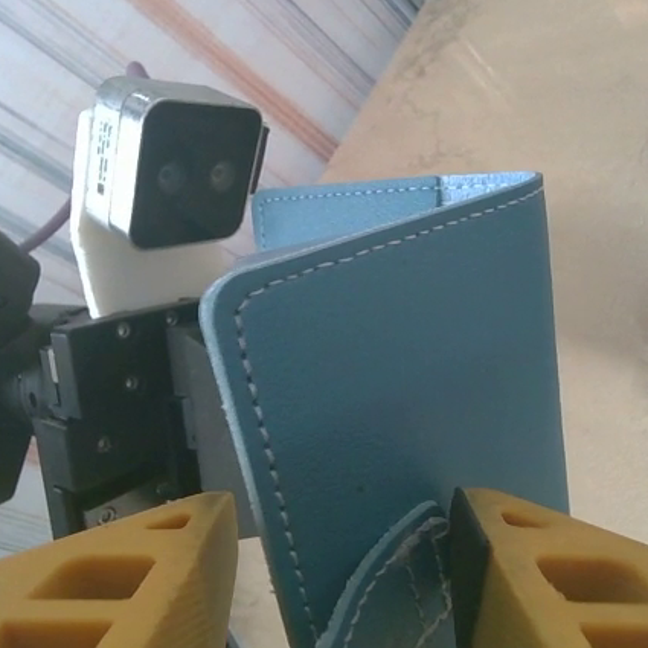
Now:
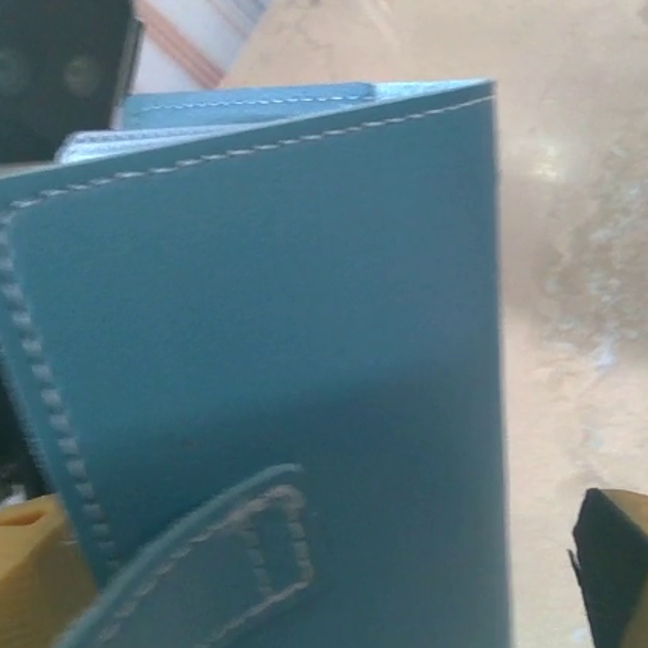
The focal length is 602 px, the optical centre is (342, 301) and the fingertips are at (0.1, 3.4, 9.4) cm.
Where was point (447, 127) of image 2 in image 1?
[511, 218]
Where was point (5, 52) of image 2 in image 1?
[169, 165]
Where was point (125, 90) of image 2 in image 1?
[254, 184]
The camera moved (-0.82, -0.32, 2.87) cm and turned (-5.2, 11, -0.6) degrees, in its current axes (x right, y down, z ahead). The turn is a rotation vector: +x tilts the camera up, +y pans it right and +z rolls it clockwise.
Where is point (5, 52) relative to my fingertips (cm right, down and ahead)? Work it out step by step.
Same point in image 1: (169, 165)
Lens distortion: small
Corrected for the turn = (169, 165) rotated by (5.2, -11, 0.6) degrees = (30, 90)
Disparity in y = 90 - 52 = 38 px
Pixels from centre = 90 - 301 = -211 px
Depth = (focal length * move down - pixels from centre * move ahead) / disparity = (602 * (-0.32) - (-211) * 2.87) / 38 = (-192.64 - (-605.57)) / 38 = 412.93 / 38 = 10.9 cm
Right of the camera = (x - centre x) * depth / focal length = (5 - 342) * 10.9 / 602 = -6.1 cm
Down from the camera = (y - centre y) * depth / focal length = (52 - 301) * 10.9 / 602 = -4.5 cm
Offset = (right, down, depth) - fingertips = (-6.1, -4.5, 10.9) - (0.1, 3.4, 9.4) = (-6.2, -7.9, 1.5) cm
Between the fingers? no
